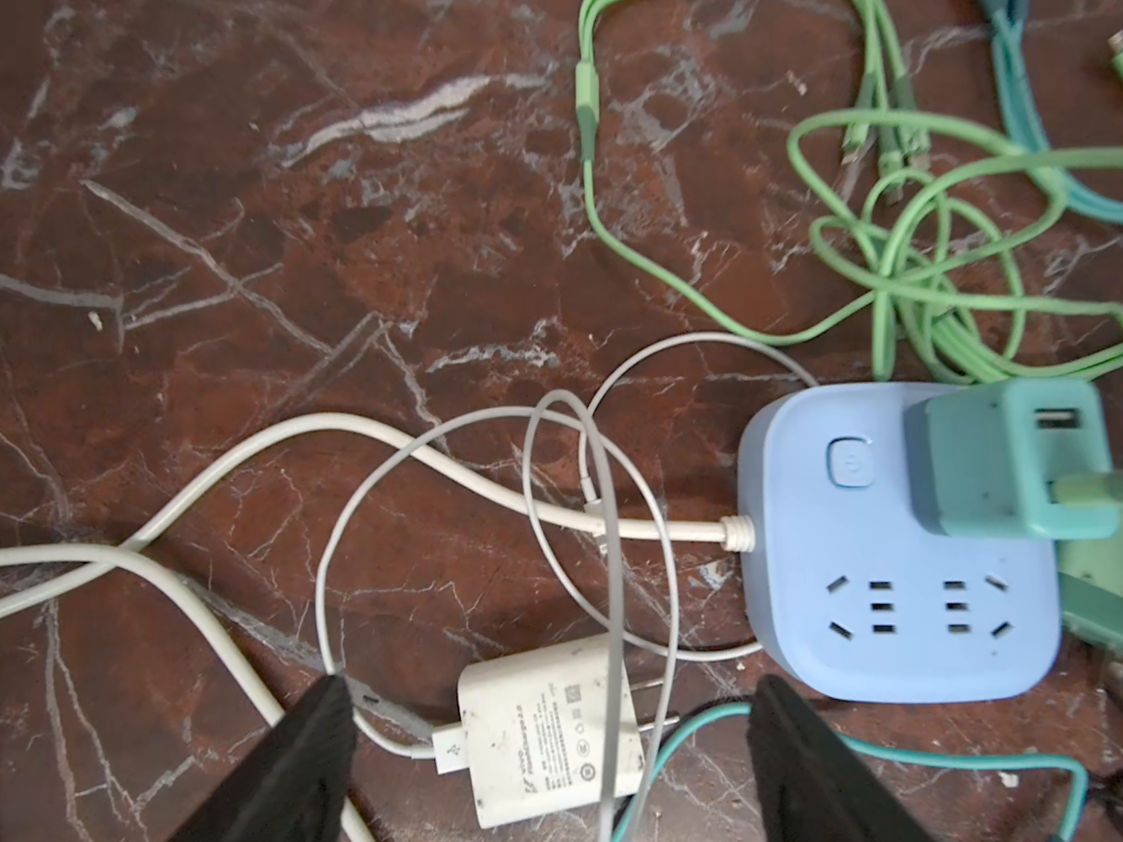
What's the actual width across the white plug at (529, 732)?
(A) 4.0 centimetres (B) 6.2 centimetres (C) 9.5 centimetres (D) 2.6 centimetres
B
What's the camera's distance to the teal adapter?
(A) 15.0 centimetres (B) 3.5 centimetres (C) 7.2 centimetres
A
